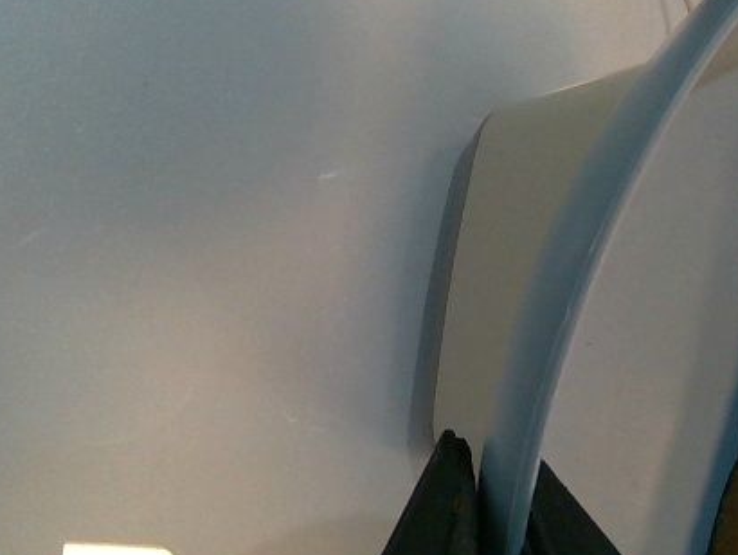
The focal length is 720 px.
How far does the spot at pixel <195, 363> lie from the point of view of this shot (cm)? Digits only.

37.1

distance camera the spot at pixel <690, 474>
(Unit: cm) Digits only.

12.7

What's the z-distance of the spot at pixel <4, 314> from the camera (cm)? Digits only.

32.6

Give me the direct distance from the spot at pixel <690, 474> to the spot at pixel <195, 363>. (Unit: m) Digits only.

0.285

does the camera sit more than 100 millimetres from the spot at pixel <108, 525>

Yep

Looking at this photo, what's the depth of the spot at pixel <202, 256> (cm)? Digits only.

37.6

